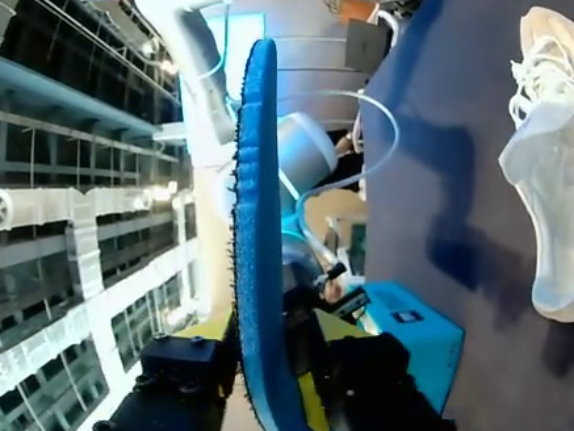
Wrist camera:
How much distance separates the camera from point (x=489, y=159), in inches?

I'd say 12.9 in.

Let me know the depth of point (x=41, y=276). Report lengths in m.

Close to 3.180 m.

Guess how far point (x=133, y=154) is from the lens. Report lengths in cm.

Depth: 597.4 cm.

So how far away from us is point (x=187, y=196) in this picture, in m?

7.254 m.

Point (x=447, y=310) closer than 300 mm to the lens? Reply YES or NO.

NO

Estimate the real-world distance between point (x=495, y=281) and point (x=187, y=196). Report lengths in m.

7.599 m

